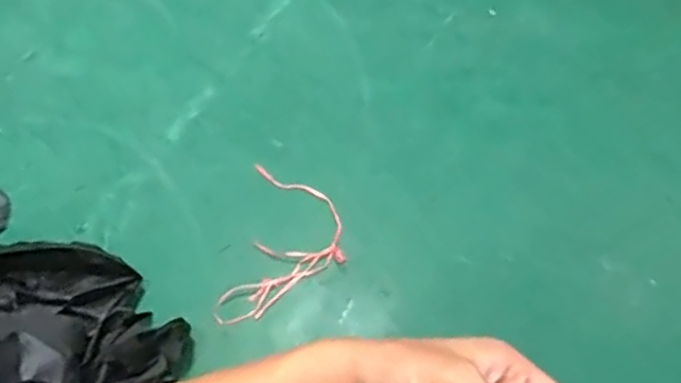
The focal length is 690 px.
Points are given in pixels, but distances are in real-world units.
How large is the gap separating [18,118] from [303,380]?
3.333ft

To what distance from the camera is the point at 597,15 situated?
1.333 metres

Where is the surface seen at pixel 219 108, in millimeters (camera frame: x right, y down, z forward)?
(-216, -147, 1224)

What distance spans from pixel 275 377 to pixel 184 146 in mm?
855

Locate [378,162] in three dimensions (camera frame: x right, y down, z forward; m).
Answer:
(0.063, -0.048, 1.154)

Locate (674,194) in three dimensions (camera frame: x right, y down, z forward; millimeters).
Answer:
(538, 5, 1116)

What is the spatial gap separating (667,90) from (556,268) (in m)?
0.432

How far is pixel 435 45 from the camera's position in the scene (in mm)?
1306

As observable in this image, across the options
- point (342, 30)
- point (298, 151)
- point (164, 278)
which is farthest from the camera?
point (342, 30)

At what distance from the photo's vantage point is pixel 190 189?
3.710ft

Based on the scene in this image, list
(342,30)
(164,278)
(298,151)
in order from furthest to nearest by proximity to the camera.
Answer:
1. (342,30)
2. (298,151)
3. (164,278)

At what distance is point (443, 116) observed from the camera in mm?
1209

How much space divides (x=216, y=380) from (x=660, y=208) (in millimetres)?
930

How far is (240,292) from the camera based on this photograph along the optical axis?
1.026 meters

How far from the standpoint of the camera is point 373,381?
36.5 cm

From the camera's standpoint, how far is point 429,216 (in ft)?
3.596

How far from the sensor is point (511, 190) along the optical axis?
1.116 metres

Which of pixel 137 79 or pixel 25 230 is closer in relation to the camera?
pixel 25 230

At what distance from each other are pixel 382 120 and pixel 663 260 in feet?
1.633

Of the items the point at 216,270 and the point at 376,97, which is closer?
the point at 216,270

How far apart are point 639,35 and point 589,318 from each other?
1.956ft

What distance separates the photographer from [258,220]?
43.03 inches
